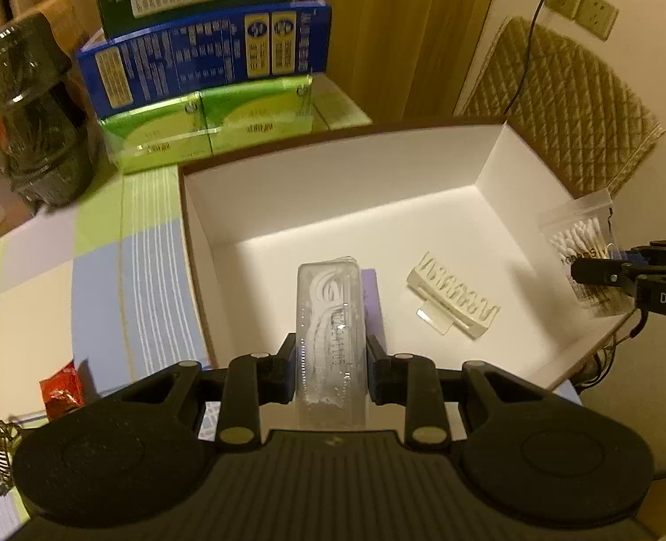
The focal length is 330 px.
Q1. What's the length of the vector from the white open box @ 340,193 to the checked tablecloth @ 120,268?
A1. around 24.6 centimeters

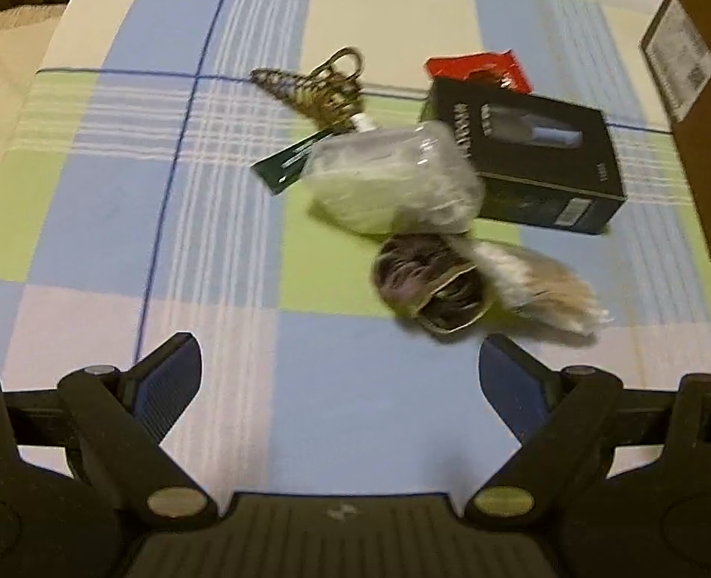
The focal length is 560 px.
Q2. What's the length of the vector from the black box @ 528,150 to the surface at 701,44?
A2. around 20.9 centimeters

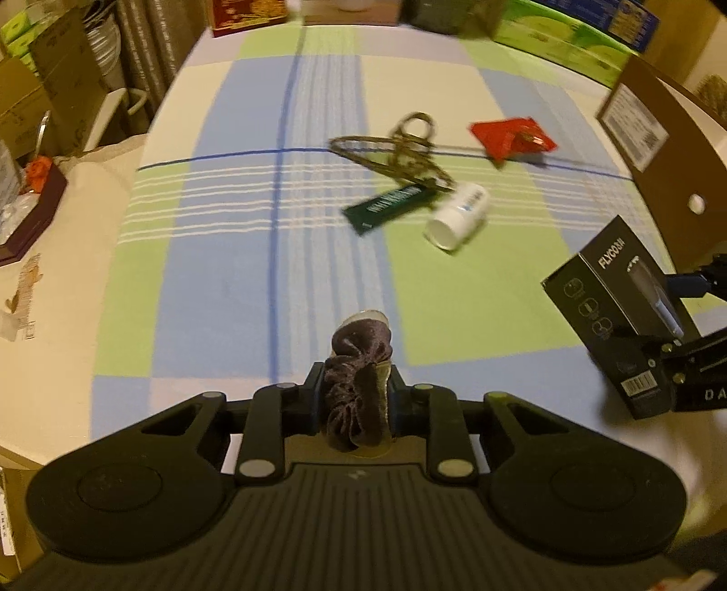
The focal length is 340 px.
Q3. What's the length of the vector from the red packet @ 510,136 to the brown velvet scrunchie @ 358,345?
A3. around 22.4 centimeters

